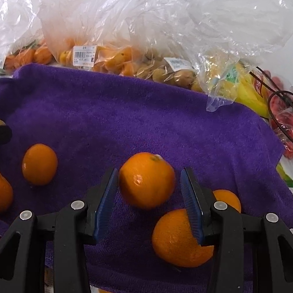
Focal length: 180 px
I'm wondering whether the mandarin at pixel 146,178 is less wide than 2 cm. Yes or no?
no

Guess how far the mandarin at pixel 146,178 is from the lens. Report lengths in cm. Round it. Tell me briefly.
The mandarin at pixel 146,178 lies at roughly 11 cm from the camera.

